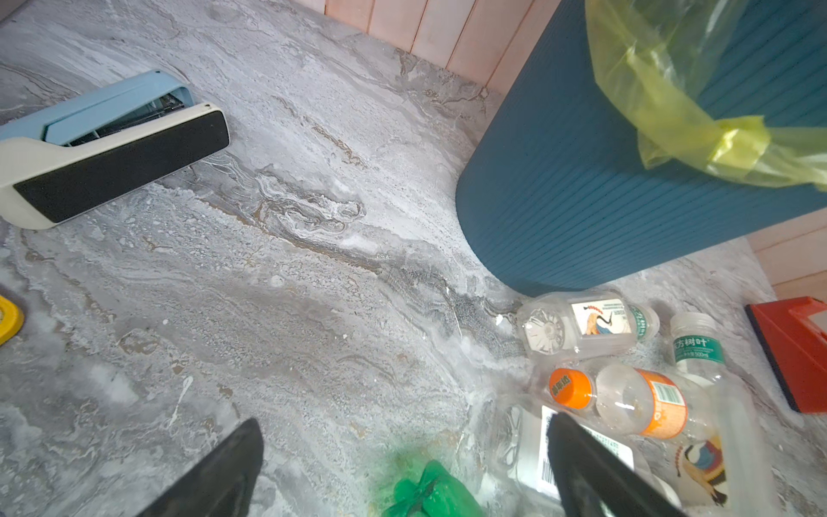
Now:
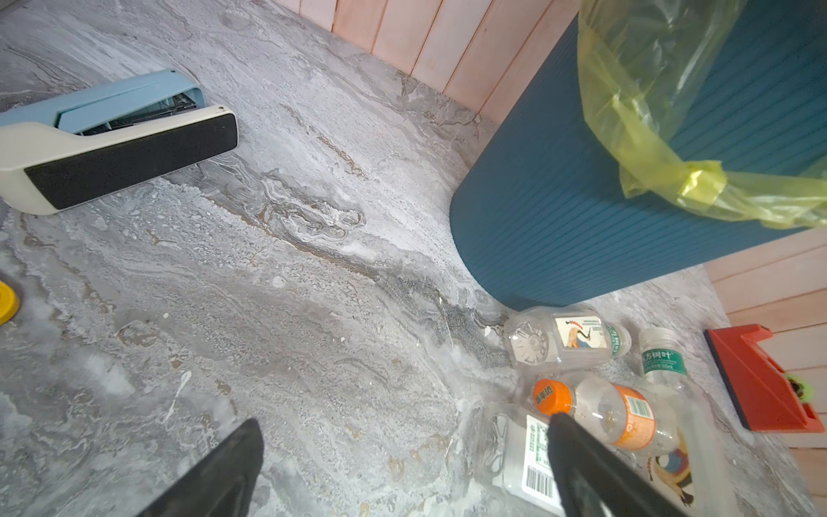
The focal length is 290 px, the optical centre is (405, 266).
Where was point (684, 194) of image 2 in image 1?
[715, 160]
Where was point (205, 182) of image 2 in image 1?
[199, 184]
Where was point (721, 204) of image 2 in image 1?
[763, 169]
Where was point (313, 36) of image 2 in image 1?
[305, 21]
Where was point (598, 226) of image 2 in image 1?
[616, 202]
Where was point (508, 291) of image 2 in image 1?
[521, 276]
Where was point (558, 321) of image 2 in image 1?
[575, 307]
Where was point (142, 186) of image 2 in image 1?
[136, 193]
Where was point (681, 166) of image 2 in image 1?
[712, 127]
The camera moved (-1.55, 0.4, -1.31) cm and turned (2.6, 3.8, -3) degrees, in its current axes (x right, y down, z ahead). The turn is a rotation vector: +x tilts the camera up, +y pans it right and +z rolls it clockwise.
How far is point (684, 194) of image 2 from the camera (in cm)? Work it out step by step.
Same point in image 1: (715, 160)
Lens distortion: small
Without the rotation = (715, 160) rotated by (-2.6, -3.8, 3) degrees = (677, 195)
Disparity in x = 677 - 684 = -7 px, too small to triangulate
Estimated depth ≈ 14.8 cm
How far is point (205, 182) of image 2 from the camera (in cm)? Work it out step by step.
Same point in image 1: (199, 184)
Lens distortion: small
Without the rotation = (199, 184) rotated by (-2.6, -3.8, 3) degrees = (176, 183)
Disparity in x = 176 - 205 = -29 px
Pixels from centre = 176 - 405 = -229 px
Depth = (focal length · move right - pixels from centre · move ahead) / disparity = (290 · (-1.55) - (-229) · (-1.31)) / (-29) = (-449.5 - 299.99) / (-29) = -749.49 / (-29) = 25.8 cm
